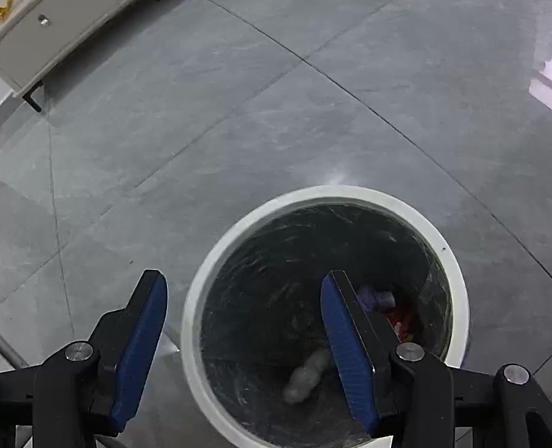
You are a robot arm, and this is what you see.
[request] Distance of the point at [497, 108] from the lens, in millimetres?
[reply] Approx. 585 millimetres.
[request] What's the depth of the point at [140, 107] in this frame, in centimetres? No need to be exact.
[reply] Approx. 101 centimetres.
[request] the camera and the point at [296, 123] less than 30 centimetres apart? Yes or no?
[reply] No.
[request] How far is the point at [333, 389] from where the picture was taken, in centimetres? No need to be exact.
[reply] Approx. 43 centimetres.
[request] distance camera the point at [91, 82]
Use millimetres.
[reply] Approx. 1251 millimetres.
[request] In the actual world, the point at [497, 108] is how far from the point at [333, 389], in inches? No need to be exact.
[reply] Approx. 22 inches.
